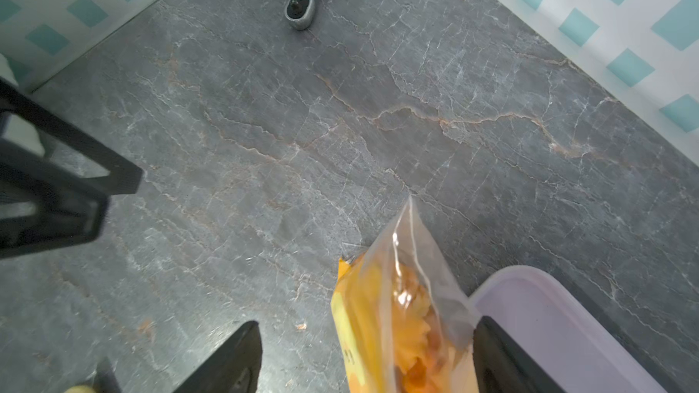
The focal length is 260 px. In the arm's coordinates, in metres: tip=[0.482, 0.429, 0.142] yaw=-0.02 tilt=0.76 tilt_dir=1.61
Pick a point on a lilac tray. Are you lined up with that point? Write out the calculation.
Lilac tray: at (521, 297)
Going straight down, the gripper lands at: (373, 306)
Error right in the image ~ 0.116 m
Error up in the image ~ 0.009 m
Image right, in the arm's axes = (cos(yaw), sin(yaw)) = (cos(-0.02), sin(-0.02)) = (1.000, -0.020)
Image up, in the arm's axes = (-sin(yaw), cos(yaw)) = (0.020, 1.000)
Move = error right * image right + error up * image up = 0.116 * (1.000, -0.020) + 0.009 * (0.020, 1.000) = (0.116, 0.007) m
Target = tip + move = (0.482, 0.429) + (0.116, 0.007) = (0.598, 0.436) m
Length of the move = sqrt(0.116**2 + 0.007**2) = 0.116 m
Lined up (within 0.02 m)? 0.116 >= 0.02, so no
